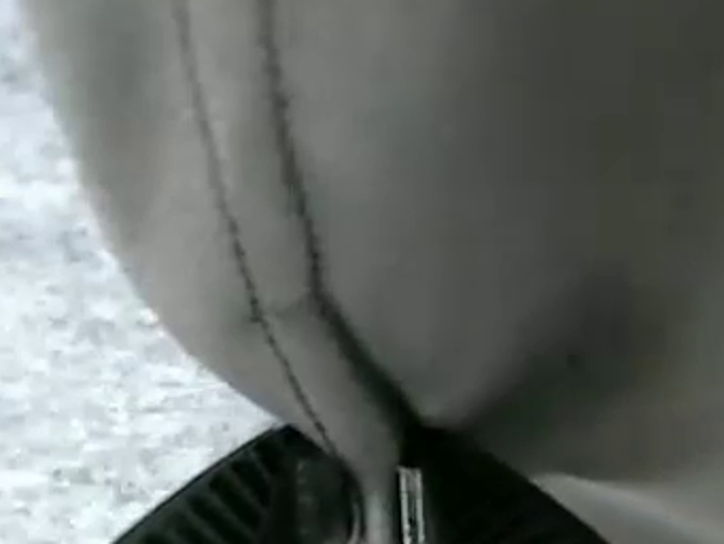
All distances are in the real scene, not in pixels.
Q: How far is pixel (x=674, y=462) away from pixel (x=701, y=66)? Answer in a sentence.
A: As the crow flies, pixel (x=674, y=462) to pixel (x=701, y=66) is 5.5 cm.
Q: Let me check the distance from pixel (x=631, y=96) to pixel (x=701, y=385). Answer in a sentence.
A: Pixel (x=631, y=96) and pixel (x=701, y=385) are 4.2 cm apart.
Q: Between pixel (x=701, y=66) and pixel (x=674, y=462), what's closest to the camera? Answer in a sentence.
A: Looking at pixel (x=701, y=66) and pixel (x=674, y=462), what sits nearer the lens is pixel (x=701, y=66).
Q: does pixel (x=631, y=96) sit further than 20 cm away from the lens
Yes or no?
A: No.
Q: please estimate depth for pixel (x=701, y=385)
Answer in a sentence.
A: As far as I can tell, pixel (x=701, y=385) is 12.5 cm from the camera.
